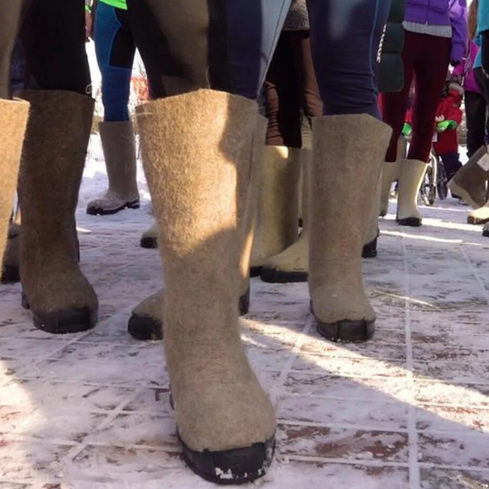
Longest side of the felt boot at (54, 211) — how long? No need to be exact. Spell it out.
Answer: thirty-eight centimetres
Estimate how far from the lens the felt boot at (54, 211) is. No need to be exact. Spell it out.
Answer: one hundred twenty-three centimetres
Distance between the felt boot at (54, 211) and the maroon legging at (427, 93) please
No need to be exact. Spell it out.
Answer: one hundred sixty centimetres
